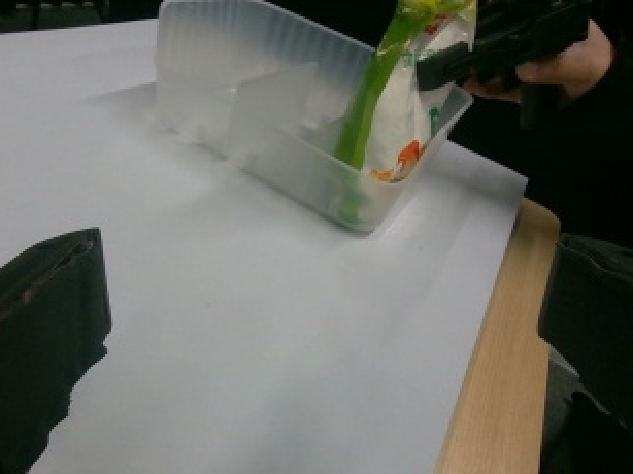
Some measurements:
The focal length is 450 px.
Is the surface at 524,417 further back in the scene than the surface at 508,97? (yes/no) no
How far is the surface at 27,13 from me, looking through this camera? 195.1 cm from the camera.
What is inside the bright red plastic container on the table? The container is translucent white, not red; a plastic bag is in it.
what depth is the surface at 500,341 at 31.8 cm from the camera.
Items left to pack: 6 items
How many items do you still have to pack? 6 items
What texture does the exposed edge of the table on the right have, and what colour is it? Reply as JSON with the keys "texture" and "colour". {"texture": "wood grain", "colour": "light brown"}
Which has the larger distance to the camera, the divider near 273,93 or the bag near 407,89? The more distant is the divider.
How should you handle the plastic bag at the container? Grip it gently but firmly so the thin plastic doesn't tear or slip.
